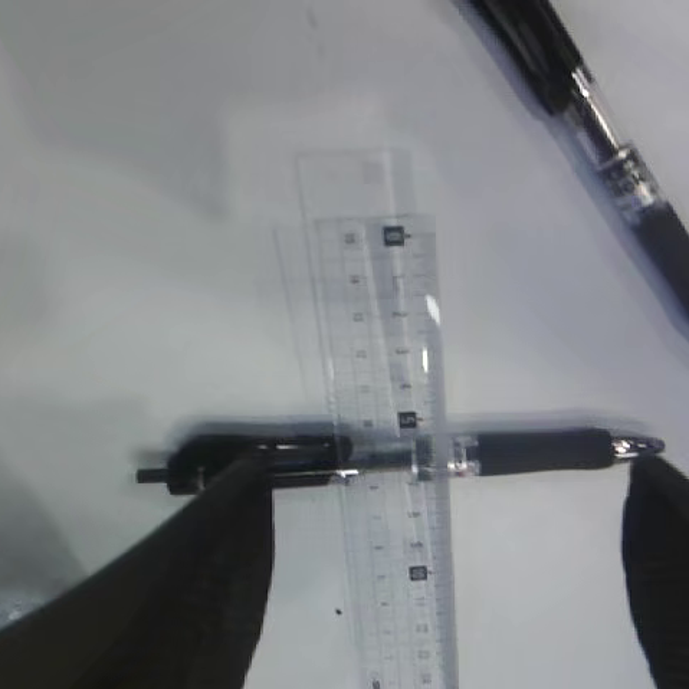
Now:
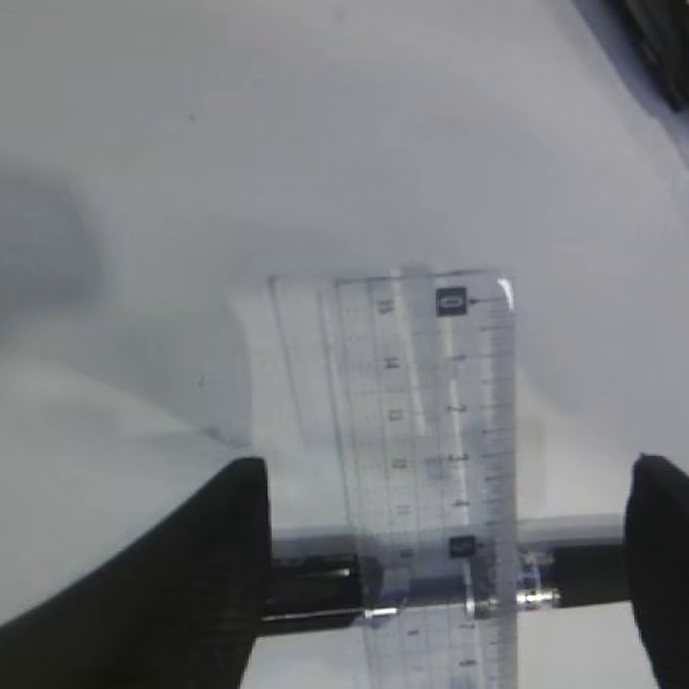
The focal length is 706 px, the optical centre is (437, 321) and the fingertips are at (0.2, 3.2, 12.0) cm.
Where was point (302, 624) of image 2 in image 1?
[295, 481]
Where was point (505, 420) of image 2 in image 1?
[433, 324]
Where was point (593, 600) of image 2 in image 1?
[506, 471]
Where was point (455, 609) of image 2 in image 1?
[404, 471]
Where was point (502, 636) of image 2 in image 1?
[438, 494]
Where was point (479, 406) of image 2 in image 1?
[415, 313]
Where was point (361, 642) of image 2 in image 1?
[337, 495]
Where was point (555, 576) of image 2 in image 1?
[479, 454]
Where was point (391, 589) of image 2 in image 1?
[358, 457]
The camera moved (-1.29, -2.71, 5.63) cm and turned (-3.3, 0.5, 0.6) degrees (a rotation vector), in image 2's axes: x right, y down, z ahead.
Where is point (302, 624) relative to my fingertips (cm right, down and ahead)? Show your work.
In image 1: (295, 481)
Lens distortion: small
With the camera's turn undone = (295, 481) rotated by (3.3, -0.5, -0.6) degrees = (292, 440)
Shift in y = 440 − 624 = -184 px
Pixels from centre = 440 − 321 = 119 px
Depth = (focal length × move down − pixels from centre × move ahead) ÷ shift = (706 × (-2.71) − 119 × 5.63) ÷ (-184) = (-1913.26 − 669.97) ÷ (-184) = -2583.23 ÷ (-184) = 14.0 cm
Right of the camera = (x − centre x) × depth ÷ focal length = (302 − 437) × 14.0 ÷ 706 = -2.7 cm
Down from the camera = (y − centre y) × depth ÷ focal length = (624 − 321) × 14.0 ÷ 706 = 6.0 cm
Offset = (right, down, depth) − fingertips = (-2.7, 6.0, 14.0) − (0.2, 3.2, 12.0) = (-2.9, 2.8, 2.0) cm
Between the fingers? no
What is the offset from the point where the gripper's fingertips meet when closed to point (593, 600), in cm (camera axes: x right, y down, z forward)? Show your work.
In image 1: (506, 471)
Lens distortion: small
With the camera's turn undone = (506, 471) rotated by (3.3, -0.5, -0.6) degrees = (500, 428)
Shift in y = 428 − 600 = -172 px
Pixels from centre = 428 − 321 = 107 px
Depth = (focal length × move down − pixels from centre × move ahead) ÷ shift = (706 × (-2.71) − 107 × 5.63) ÷ (-172) = (-1913.26 − 602.41) ÷ (-172) = -2515.67 ÷ (-172) = 14.6 cm
Right of the camera = (x − centre x) × depth ÷ focal length = (593 − 437) × 14.6 ÷ 706 = 3.2 cm
Down from the camera = (y − centre y) × depth ÷ focal length = (600 − 321) × 14.6 ÷ 706 = 5.8 cm
Offset = (right, down, depth) − fingertips = (3.2, 5.8, 14.6) − (0.2, 3.2, 12.0) = (3.0, 2.6, 2.6) cm
Between the fingers? no
